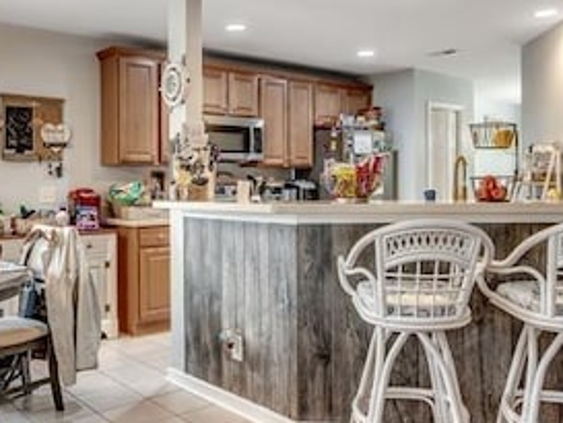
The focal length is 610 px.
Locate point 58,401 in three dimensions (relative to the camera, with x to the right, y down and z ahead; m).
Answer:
(-1.17, 0.98, 3.18)

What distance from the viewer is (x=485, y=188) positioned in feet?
9.42

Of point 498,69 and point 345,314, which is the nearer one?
point 345,314

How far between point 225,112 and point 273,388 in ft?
10.7

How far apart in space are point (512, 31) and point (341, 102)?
2.20m

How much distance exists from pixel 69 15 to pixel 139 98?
94cm

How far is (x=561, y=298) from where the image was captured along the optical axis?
2.32 m

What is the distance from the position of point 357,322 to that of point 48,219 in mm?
2950

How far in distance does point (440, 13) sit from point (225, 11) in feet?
5.31

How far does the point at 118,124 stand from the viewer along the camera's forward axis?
16.3 ft

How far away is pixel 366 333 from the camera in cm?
287

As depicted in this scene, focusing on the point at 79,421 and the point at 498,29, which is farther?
the point at 498,29

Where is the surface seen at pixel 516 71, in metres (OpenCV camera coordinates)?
(2.66, -1.62, 7.05)

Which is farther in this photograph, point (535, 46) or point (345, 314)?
point (535, 46)

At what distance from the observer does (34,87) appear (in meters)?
4.72

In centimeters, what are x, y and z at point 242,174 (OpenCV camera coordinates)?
(-42, -40, 628)

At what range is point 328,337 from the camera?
2879 mm

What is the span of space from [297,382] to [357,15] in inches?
114

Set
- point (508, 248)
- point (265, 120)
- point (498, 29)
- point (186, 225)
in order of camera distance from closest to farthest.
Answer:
point (508, 248) < point (186, 225) < point (498, 29) < point (265, 120)

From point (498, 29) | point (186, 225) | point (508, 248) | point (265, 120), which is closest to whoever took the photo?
point (508, 248)

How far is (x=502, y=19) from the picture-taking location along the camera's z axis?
15.7 feet

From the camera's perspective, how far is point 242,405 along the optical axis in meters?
3.20

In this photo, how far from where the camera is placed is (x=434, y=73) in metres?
7.10
